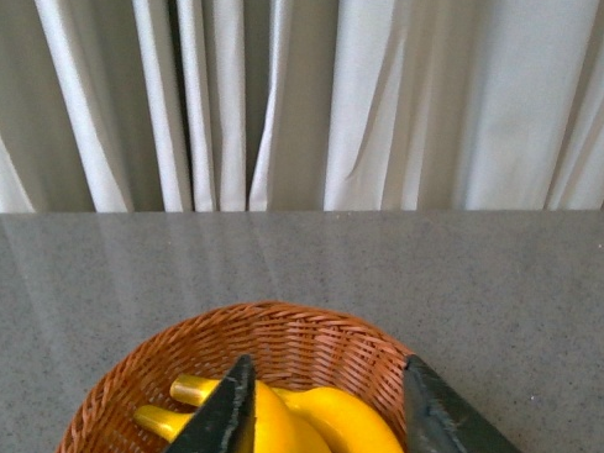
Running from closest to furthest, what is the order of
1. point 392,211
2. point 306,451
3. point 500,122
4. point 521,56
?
point 306,451 < point 521,56 < point 500,122 < point 392,211

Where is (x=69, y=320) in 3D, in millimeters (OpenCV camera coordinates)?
(-217, 88, 448)

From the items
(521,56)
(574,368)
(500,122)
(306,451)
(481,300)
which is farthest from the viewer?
(500,122)

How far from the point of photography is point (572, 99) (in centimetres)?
53.8

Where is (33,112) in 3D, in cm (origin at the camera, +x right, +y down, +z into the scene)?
(-32.9, -13.9, 60.2)

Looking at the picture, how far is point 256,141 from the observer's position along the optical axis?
1.975 ft

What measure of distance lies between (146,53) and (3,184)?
264 millimetres

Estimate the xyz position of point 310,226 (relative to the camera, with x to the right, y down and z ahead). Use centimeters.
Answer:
(1.0, 0.1, 59.7)

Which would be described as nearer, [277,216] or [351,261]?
[351,261]

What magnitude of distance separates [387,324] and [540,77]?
314 millimetres

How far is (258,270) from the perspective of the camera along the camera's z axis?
1.697ft

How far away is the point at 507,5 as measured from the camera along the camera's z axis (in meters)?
0.510

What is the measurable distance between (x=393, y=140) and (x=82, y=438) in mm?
438

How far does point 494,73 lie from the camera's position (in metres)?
0.544

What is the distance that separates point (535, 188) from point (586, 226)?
0.075 meters

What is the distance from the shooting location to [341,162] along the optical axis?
58.7 cm

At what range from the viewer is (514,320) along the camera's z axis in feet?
1.472

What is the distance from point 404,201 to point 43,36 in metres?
0.464

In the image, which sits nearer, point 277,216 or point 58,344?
point 58,344

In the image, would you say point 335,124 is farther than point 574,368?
Yes

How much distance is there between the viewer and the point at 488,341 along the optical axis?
424 millimetres

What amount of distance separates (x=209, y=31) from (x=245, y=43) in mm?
40

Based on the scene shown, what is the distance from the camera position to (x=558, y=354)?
412 millimetres
